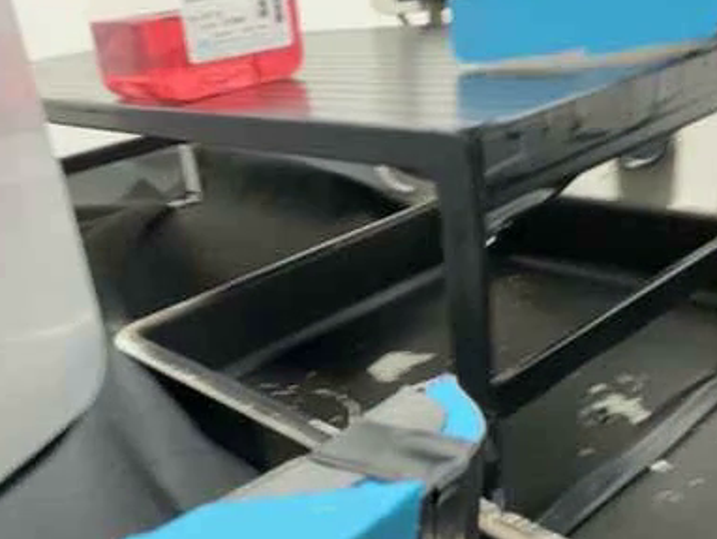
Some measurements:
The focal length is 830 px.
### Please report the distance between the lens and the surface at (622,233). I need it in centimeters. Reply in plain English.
Seen from the camera, the surface at (622,233) lies at a depth of 46.9 centimeters.

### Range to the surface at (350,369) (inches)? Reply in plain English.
From the lens, the surface at (350,369) is about 16.3 inches away.

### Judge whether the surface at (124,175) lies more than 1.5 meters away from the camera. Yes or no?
No

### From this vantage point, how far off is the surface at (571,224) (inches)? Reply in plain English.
Looking through the camera, the surface at (571,224) is about 19.4 inches away.

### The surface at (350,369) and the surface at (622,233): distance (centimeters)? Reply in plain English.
Straight-line distance, the surface at (350,369) to the surface at (622,233): 17.3 centimeters.

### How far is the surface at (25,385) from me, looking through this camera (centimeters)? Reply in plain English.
The surface at (25,385) is at a depth of 34.3 centimeters.

